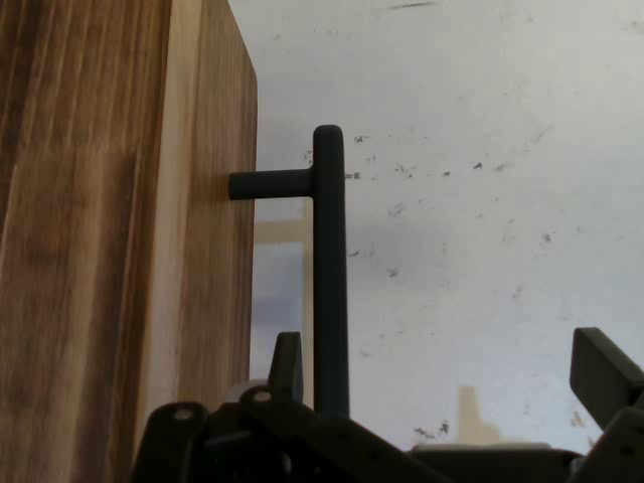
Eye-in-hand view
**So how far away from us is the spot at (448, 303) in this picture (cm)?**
approximately 32.8 centimeters

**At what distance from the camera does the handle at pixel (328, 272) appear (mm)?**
approximately 266 millimeters

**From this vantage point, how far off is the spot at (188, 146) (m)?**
approximately 0.244 meters

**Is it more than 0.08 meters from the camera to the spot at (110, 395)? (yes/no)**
yes

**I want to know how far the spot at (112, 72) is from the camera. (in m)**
approximately 0.238 meters

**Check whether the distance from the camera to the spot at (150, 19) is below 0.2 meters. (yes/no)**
no

